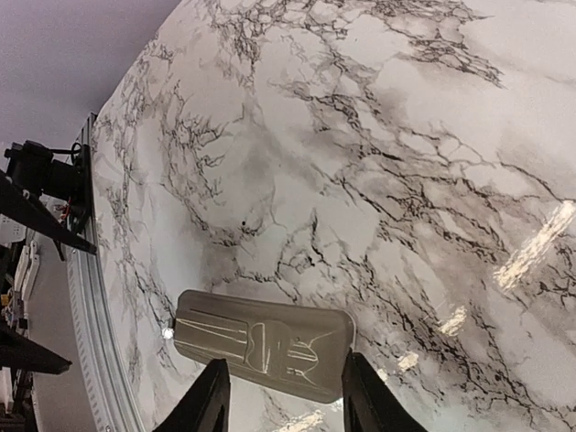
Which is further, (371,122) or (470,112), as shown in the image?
(371,122)

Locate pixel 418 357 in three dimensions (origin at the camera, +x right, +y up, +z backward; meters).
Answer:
(0.062, -0.067, -0.132)

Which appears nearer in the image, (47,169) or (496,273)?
(496,273)

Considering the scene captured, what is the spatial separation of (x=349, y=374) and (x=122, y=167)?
1.279ft

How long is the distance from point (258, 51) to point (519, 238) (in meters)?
0.26

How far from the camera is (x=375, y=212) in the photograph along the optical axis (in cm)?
16.5

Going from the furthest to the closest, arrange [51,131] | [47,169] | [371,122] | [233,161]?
[51,131]
[47,169]
[233,161]
[371,122]

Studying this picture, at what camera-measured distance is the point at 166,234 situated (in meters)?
0.27

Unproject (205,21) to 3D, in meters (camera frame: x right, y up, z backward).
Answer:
(-0.110, 0.263, -0.361)

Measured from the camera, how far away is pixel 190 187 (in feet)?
0.88

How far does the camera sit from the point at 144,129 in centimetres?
36.6

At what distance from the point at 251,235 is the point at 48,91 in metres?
0.62

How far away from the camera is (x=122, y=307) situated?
0.29 metres

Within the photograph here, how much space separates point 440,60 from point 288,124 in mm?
112

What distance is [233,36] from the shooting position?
0.997ft

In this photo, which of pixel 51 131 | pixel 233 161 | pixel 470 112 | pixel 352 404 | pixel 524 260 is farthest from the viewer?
pixel 51 131

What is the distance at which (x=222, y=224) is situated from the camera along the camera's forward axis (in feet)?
0.76

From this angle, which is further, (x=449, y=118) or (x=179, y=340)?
(x=179, y=340)

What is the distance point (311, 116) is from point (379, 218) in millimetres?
88

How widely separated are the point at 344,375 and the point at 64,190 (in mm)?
519

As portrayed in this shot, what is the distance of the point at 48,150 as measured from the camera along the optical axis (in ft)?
1.29

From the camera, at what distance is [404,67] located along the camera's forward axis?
17.5cm

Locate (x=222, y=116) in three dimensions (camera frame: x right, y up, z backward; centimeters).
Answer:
(-5.8, 8.8, -26.7)
